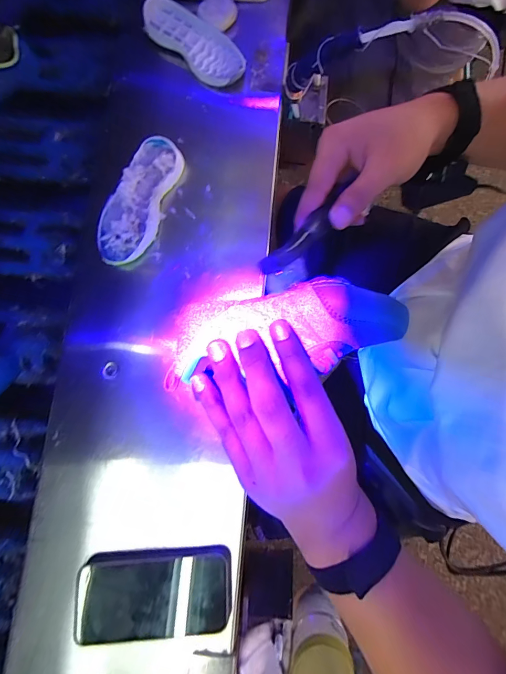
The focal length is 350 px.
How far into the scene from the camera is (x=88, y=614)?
455mm

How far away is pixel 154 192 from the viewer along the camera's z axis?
1.499 feet

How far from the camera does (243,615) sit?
19.91 inches

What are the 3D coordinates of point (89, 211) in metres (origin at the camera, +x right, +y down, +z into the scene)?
(-0.233, -0.190, 0.525)

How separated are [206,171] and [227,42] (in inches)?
7.45

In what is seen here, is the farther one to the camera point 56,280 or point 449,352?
point 56,280

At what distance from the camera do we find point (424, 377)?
387 mm

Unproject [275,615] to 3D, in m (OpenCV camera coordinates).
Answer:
(0.037, 0.349, 0.513)

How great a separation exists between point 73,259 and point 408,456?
1.729ft

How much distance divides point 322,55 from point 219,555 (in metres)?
0.59

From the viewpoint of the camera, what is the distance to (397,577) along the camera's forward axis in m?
0.27

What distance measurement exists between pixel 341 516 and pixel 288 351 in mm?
132

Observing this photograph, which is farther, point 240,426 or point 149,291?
point 149,291

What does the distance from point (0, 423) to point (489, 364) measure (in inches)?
23.10

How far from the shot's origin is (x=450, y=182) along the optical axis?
0.970 feet

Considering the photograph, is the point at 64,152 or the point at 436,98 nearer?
the point at 436,98

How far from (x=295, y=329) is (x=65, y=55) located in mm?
678

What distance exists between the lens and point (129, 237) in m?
0.44

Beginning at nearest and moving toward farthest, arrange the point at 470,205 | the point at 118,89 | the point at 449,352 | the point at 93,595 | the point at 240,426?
the point at 240,426, the point at 449,352, the point at 93,595, the point at 118,89, the point at 470,205

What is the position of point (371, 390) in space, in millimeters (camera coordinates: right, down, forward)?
(160, 65, 461)

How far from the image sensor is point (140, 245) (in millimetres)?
463

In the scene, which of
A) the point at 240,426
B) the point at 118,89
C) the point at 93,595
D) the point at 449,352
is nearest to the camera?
the point at 240,426

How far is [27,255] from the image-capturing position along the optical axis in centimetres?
53.7
